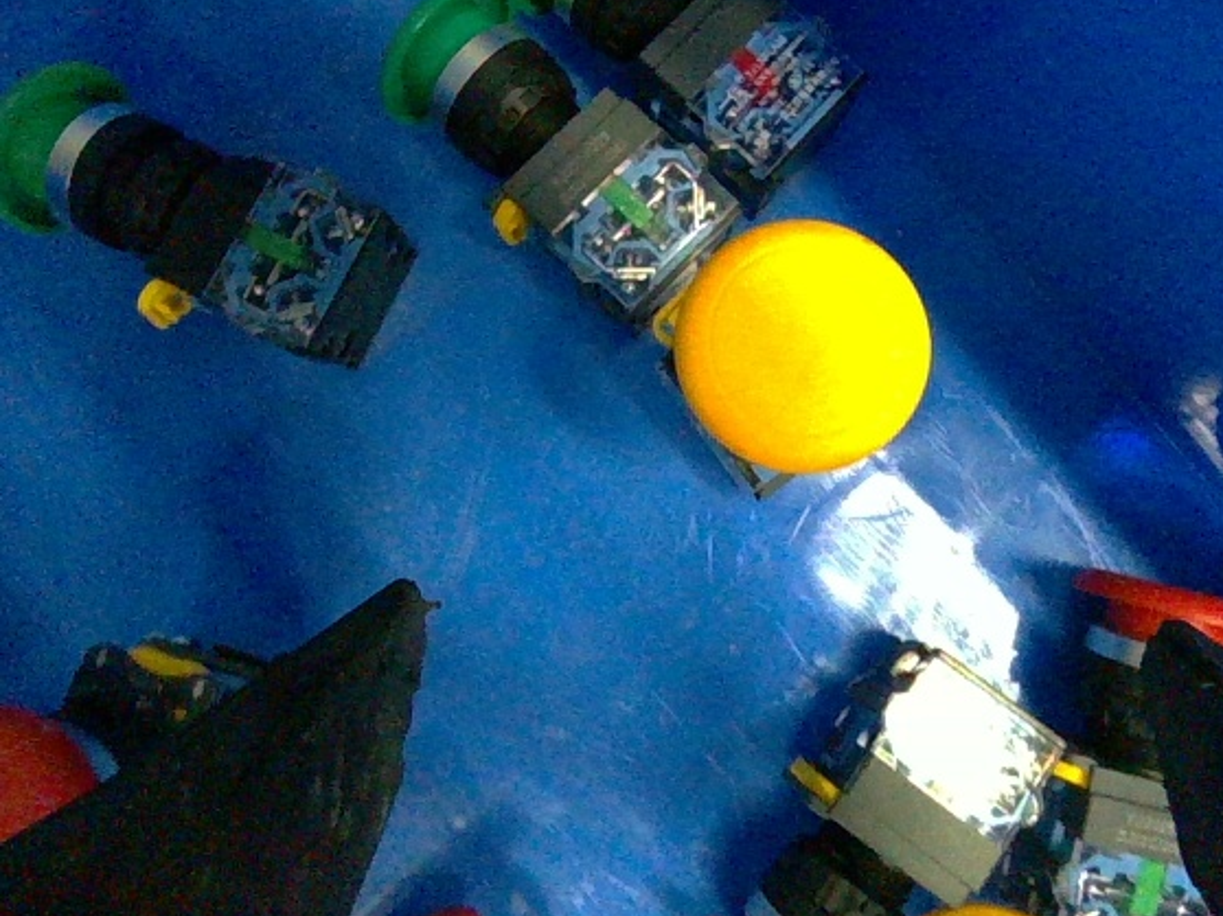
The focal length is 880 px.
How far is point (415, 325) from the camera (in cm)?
20.3
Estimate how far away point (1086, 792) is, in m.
0.168
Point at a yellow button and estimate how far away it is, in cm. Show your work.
Position in the image: (801, 347)
Edges: (712, 258), (894, 439)
Apparent size = sqrt((894 - 712)**2 + (439 - 258)**2) = 257 px
True size ~ 3.7 cm
Depth = focal length * true size / apparent size = 880 * 3.7 / 257 = 12.7 cm
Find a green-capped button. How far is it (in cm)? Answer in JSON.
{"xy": [472, 58], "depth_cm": 17.9}
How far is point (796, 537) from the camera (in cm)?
20.0
